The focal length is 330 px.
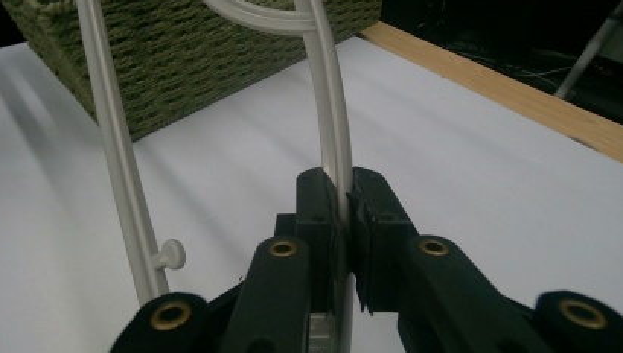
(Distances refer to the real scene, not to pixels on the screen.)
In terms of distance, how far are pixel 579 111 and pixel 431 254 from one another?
0.412m

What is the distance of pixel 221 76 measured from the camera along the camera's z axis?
0.333m

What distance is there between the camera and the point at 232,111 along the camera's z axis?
13.19 inches

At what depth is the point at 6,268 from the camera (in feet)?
0.723

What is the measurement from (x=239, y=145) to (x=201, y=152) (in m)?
0.034

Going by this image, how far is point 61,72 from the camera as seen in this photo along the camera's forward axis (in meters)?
0.310

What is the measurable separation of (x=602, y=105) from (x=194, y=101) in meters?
1.848

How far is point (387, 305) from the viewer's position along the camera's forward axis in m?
0.082

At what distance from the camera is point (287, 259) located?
6.8cm

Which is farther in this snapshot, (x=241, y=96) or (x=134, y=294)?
(x=241, y=96)

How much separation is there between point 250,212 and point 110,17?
0.580 ft

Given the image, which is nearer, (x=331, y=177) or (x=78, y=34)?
(x=331, y=177)

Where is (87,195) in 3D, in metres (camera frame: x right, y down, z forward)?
(-0.179, 0.015, 0.261)

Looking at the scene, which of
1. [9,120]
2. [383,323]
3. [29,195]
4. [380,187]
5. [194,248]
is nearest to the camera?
[380,187]

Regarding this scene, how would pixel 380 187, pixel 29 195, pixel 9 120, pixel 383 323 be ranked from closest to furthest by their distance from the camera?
1. pixel 380 187
2. pixel 383 323
3. pixel 29 195
4. pixel 9 120

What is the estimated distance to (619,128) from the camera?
349 millimetres

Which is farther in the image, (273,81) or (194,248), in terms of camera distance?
(273,81)

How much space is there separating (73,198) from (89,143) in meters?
0.064

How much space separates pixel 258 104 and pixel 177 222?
0.503 feet

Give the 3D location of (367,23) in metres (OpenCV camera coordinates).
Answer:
(0.077, -0.210, 0.453)

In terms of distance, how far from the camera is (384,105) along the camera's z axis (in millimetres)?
346

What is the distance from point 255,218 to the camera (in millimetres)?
251

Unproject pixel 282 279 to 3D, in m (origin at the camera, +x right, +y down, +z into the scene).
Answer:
(-0.005, 0.019, 0.063)
